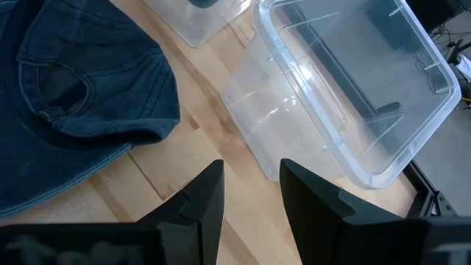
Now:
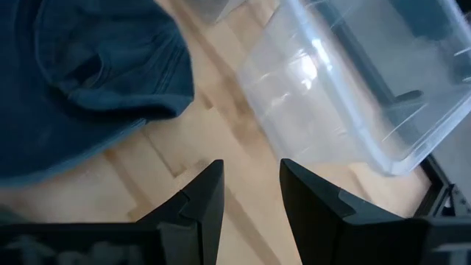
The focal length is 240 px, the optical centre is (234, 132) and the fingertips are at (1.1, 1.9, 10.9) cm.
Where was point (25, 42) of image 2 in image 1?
[8, 72]
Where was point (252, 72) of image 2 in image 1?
[236, 92]
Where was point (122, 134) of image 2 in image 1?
[107, 160]
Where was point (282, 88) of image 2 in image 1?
[267, 106]
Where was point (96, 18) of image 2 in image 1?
[80, 46]
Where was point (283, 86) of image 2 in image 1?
[267, 104]
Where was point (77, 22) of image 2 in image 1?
[61, 51]
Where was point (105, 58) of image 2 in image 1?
[90, 84]
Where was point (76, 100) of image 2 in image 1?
[61, 128]
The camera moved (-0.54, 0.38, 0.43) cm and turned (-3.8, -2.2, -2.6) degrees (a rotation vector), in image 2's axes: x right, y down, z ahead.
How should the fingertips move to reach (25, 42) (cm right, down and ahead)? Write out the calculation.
In image 1: (8, 72)
Lens distortion: small
Without the rotation = (8, 72) rotated by (3.8, 2.2, 2.6) degrees = (24, 47)
Parallax in y = 47 − 42 = 5 px, too small to triangulate
Estimated depth ≈ 21.6 cm
Right of the camera ≈ -19.1 cm
Down from the camera ≈ -8.2 cm
Offset = (right, down, depth) − fingertips = (-19.1, -8.2, 21.6) − (1.1, 1.9, 10.9) = (-20.2, -10.1, 10.7) cm
Between the fingers? no
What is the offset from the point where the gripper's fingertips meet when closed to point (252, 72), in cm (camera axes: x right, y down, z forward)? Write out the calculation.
In image 1: (236, 92)
Lens distortion: small
Without the rotation = (236, 92) rotated by (3.8, 2.2, 2.6) degrees = (248, 76)
Parallax in x = 248 − 252 = -4 px, too small to triangulate
Estimated depth ≈ 28.9 cm
Right of the camera = (x − centre x) × depth ÷ focal length = (252 − 234) × 28.9 ÷ 240 = 2.2 cm
Down from the camera = (y − centre y) × depth ÷ focal length = (72 − 132) × 28.9 ÷ 240 = -7.2 cm
Offset = (right, down, depth) − fingertips = (2.2, -7.2, 28.9) − (1.1, 1.9, 10.9) = (1.1, -9.1, 18.0) cm
Between the fingers? no
